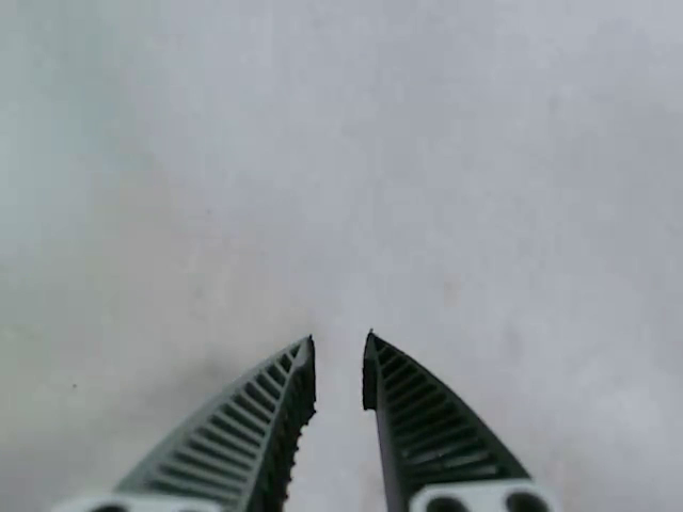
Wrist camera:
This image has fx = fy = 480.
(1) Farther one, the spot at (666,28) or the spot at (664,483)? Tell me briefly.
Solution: It's the spot at (666,28).
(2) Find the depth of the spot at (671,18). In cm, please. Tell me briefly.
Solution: About 17.0 cm.
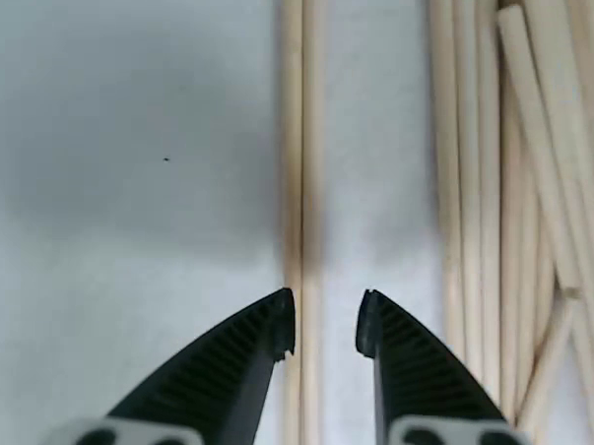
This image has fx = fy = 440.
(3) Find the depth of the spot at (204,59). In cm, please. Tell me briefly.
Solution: About 12.1 cm.
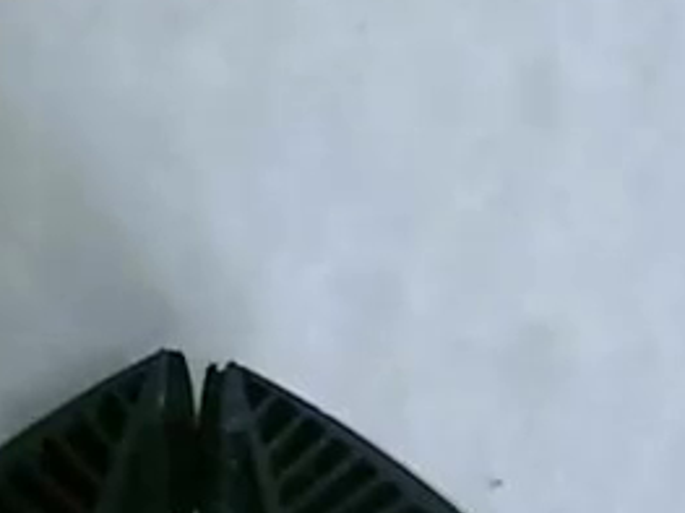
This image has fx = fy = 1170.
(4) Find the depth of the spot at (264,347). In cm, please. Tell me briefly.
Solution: About 14.5 cm.
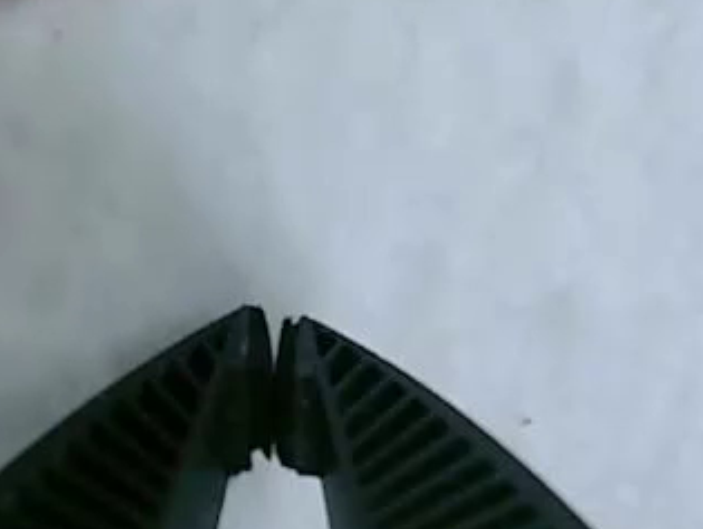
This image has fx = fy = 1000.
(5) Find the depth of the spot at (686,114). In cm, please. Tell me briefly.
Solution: About 16.7 cm.
